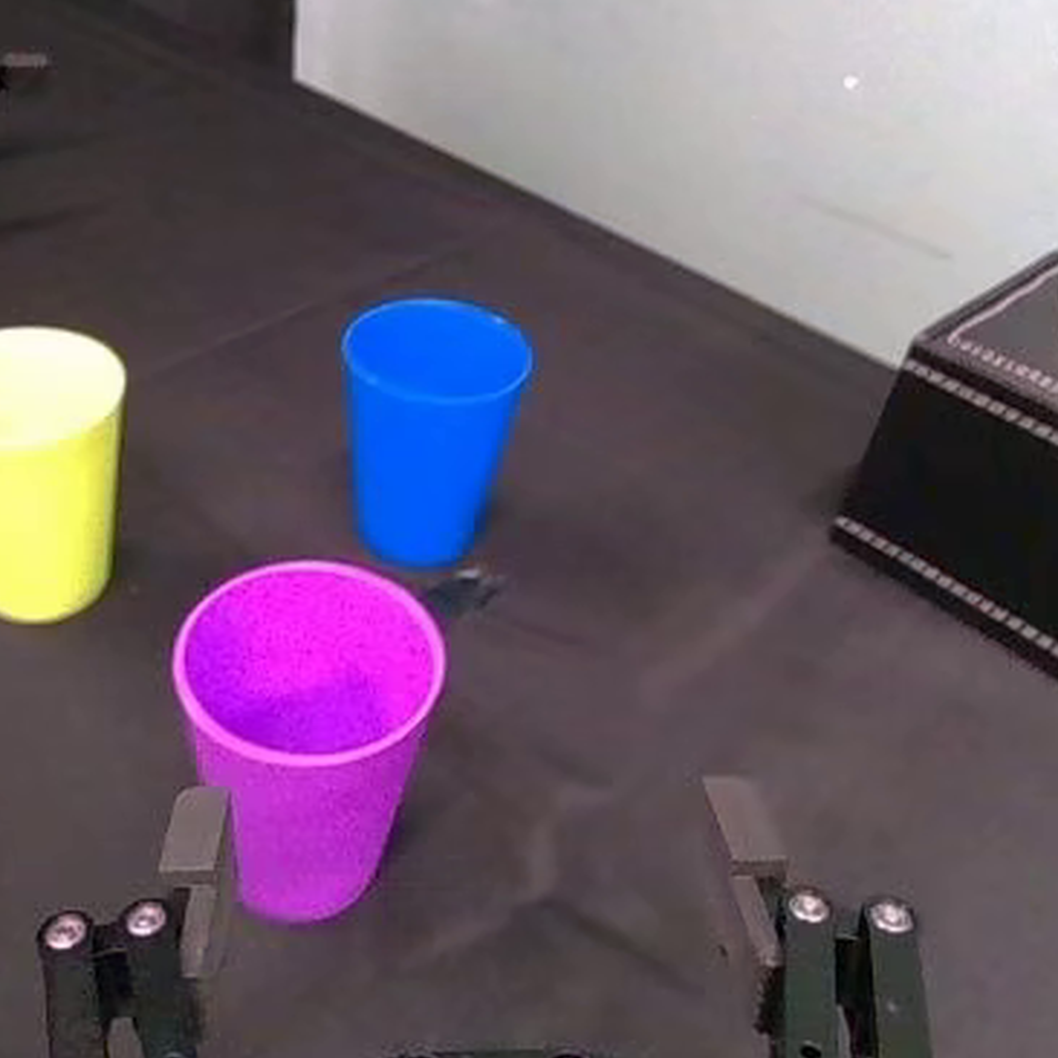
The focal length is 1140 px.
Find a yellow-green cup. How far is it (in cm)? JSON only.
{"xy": [21, 472], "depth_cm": 33.0}
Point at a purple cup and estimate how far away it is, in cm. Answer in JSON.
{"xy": [310, 732], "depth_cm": 32.6}
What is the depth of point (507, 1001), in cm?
29.2
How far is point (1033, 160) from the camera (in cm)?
72.1
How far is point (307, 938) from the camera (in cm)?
30.1
